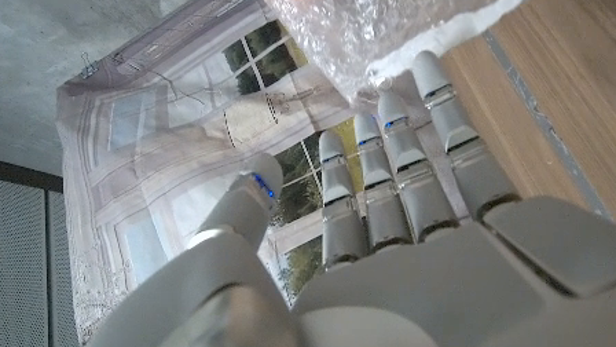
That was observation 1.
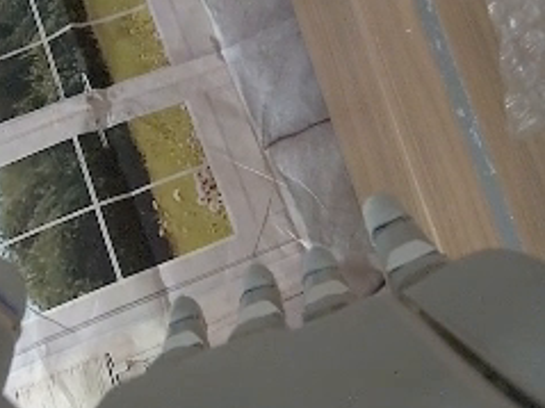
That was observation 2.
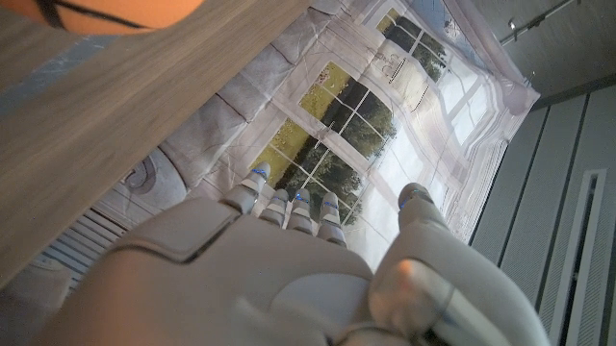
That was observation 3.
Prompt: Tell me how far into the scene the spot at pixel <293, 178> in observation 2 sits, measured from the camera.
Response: 21.9 inches.

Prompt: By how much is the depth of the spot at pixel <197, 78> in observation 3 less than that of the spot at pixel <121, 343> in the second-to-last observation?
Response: 4.1 inches.

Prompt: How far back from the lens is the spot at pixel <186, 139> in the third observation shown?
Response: 18.0 inches.

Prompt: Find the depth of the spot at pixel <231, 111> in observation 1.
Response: 29.1 inches.

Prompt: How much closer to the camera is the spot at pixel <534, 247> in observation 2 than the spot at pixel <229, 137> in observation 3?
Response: 7.9 inches.

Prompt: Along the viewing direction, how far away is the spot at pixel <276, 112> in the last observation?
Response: 20.5 inches.

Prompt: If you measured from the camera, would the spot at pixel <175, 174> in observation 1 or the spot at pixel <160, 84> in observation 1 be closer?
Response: The spot at pixel <175, 174> in observation 1.

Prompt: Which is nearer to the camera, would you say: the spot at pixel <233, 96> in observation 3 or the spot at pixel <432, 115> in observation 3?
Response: The spot at pixel <233, 96> in observation 3.

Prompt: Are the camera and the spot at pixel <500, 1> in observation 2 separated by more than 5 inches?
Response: Yes.

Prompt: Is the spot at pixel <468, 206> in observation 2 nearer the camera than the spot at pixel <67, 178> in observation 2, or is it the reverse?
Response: The spot at pixel <468, 206> in observation 2.

